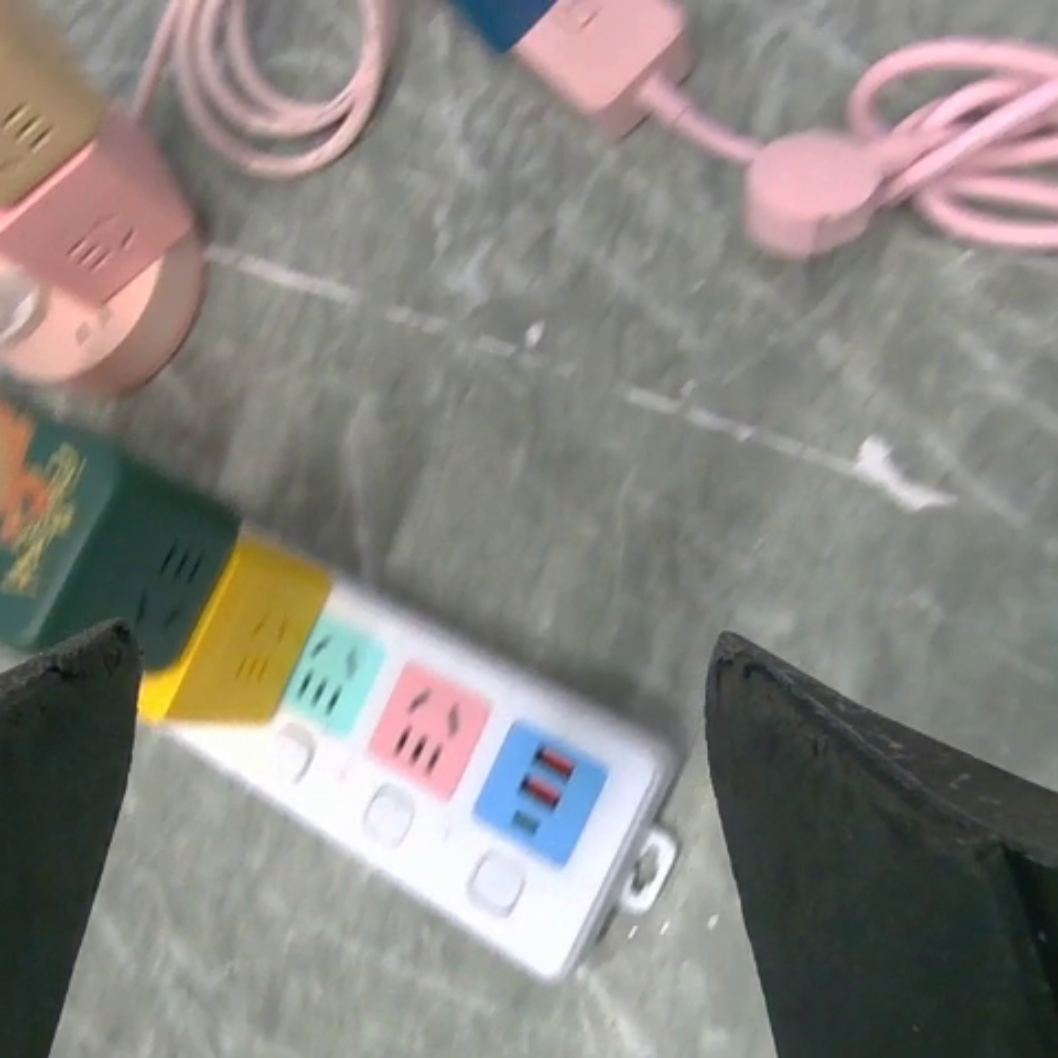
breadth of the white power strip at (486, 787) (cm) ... 7.9
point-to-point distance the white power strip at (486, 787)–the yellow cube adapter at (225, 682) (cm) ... 8.8
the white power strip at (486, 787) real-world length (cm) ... 14.0
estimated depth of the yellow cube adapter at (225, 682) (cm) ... 29.8
